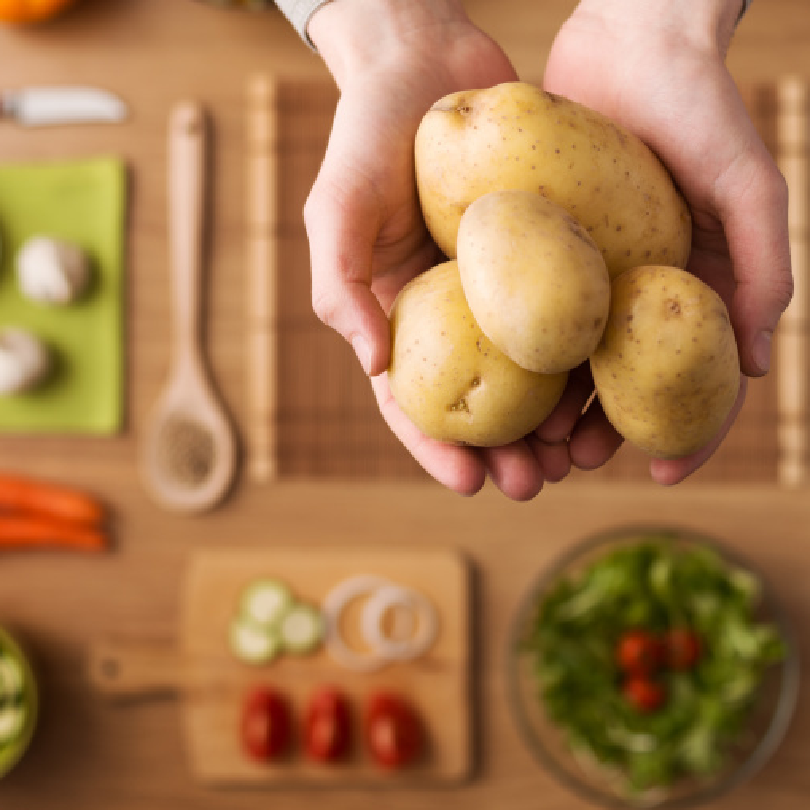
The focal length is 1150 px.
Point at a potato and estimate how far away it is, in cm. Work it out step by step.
Location: (549, 169)
Opposite edges: (419, 129), (689, 217)
Size in the image = √((689 − 419)² + (217 − 129)²) = 284 px
Actual size ≈ 12.1 cm
Depth = focal length × actual size ÷ size in the image = 1150 × 12.1 ÷ 284 = 49.0 cm
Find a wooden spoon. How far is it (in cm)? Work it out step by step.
Location: (191, 392)
Opposite edges: (185, 102), (188, 513)
Size in the image = √((188 − 185)² + (513 − 102)²) = 411 px
Actual size ≈ 29.7 cm
Depth = focal length × actual size ÷ size in the image = 1150 × 29.7 ÷ 411 = 83.1 cm
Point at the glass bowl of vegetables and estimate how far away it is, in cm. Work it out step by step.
Location: (650, 669)
Opposite edges: (513, 627), (791, 712)
Size in the image = √((791 − 513)² + (712 − 627)²) = 291 px
Actual size ≈ 20.2 cm
Depth = focal length × actual size ÷ size in the image = 1150 × 20.2 ÷ 291 = 79.8 cm
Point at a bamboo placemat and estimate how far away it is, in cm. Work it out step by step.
Location: (344, 397)
Opposite edges: (280, 328), (809, 328)
Size in the image = 809 − 280 = 529 px
Actual size ≈ 37.9 cm
Depth = focal length × actual size ÷ size in the image = 1150 × 37.9 ÷ 529 = 82.4 cm
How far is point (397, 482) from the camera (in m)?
0.83
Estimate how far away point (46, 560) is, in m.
0.85
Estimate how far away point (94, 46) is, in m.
0.84
